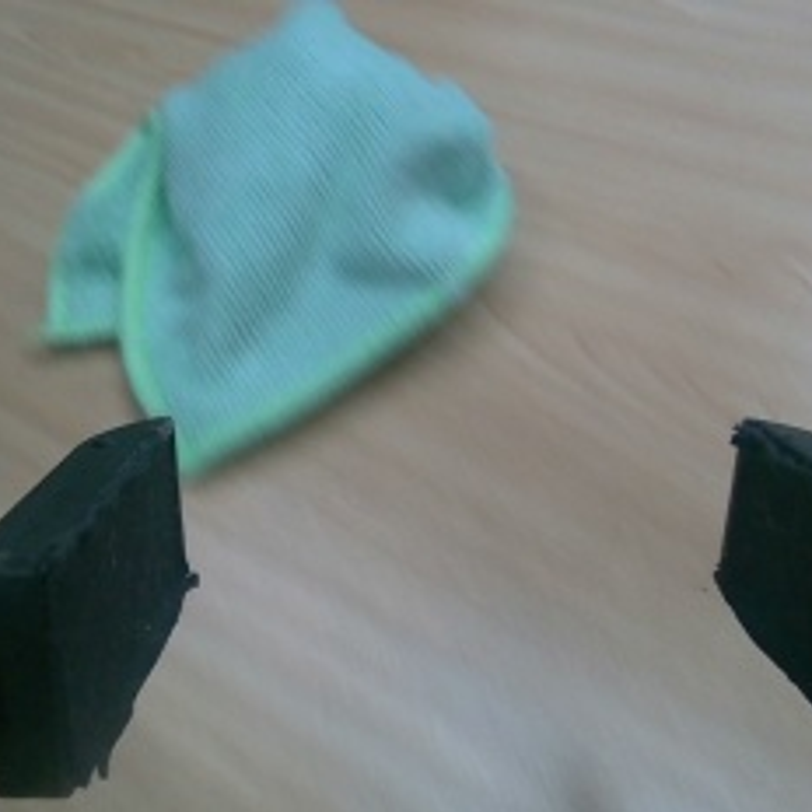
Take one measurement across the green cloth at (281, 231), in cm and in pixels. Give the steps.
Physical span ~ 12.8 cm
Endpoints: (131, 382), (433, 80)
Apparent span = sqrt((433 - 131)**2 + (382 - 80)**2) = 427 px
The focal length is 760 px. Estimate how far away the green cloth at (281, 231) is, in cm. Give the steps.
Distance = focal length * physical span / apparent span = 760 * 12.8 / 427 = 22.8 cm
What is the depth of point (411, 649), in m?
0.161
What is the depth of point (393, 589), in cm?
17.0
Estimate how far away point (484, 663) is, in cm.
15.8
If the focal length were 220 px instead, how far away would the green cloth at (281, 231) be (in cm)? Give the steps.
Distance = focal length * physical span / apparent span = 220 * 12.8 / 427 = 6.6 cm
